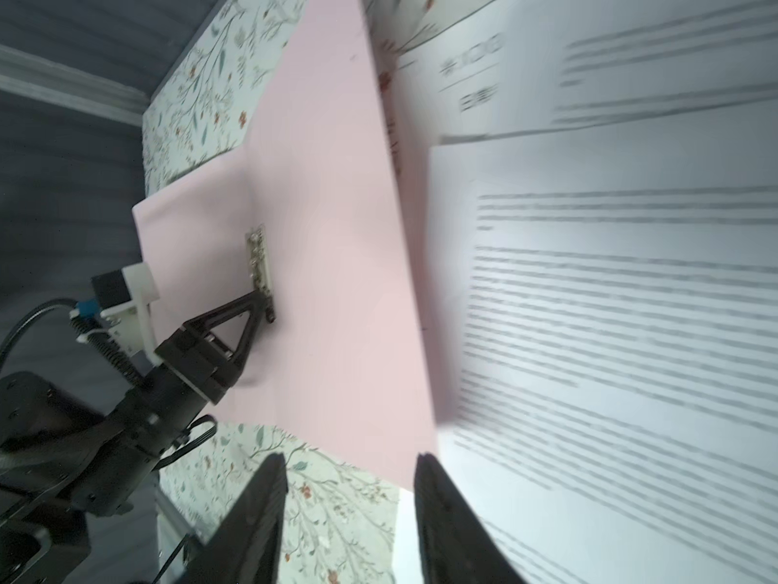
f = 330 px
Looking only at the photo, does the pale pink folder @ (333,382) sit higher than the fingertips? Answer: Yes
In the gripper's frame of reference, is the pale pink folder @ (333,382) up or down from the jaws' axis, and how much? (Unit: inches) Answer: 4.1 in down
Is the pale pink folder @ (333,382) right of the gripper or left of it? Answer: Left
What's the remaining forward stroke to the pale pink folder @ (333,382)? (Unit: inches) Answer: 5.9 in
